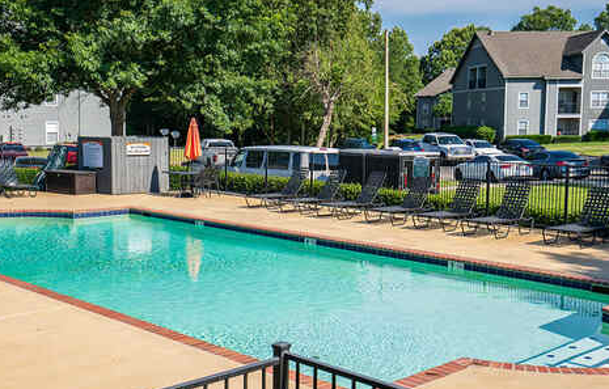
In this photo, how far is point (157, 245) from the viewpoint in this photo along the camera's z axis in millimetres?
16028

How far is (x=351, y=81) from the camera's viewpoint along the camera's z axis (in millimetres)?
41091

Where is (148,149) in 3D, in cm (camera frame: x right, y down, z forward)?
(-536, -153, 2438)

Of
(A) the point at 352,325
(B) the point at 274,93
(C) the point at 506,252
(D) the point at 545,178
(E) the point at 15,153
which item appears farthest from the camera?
(B) the point at 274,93

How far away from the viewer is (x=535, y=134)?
56.3 meters

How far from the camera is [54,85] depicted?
996 inches

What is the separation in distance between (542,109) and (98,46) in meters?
41.1

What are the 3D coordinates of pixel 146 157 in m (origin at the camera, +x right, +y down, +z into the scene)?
(-5.46, -1.27, 24.42)

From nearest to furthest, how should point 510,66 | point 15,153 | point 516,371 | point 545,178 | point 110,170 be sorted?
1. point 516,371
2. point 545,178
3. point 110,170
4. point 15,153
5. point 510,66

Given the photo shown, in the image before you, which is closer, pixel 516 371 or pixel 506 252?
pixel 516 371

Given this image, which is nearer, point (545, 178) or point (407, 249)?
point (407, 249)

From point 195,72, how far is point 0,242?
12.3 metres

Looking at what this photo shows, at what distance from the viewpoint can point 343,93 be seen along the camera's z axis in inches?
1660

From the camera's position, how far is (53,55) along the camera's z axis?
80.2 feet

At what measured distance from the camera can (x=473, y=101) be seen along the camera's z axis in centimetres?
5884

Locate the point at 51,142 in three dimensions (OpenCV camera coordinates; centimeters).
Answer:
(-1730, -359, 4825)

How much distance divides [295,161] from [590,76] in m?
42.4

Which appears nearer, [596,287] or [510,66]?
[596,287]

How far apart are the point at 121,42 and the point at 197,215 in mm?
9073

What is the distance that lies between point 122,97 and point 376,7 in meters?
23.1

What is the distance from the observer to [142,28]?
24.5m

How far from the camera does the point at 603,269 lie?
12197 millimetres

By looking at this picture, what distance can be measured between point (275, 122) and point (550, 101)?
23.3 metres
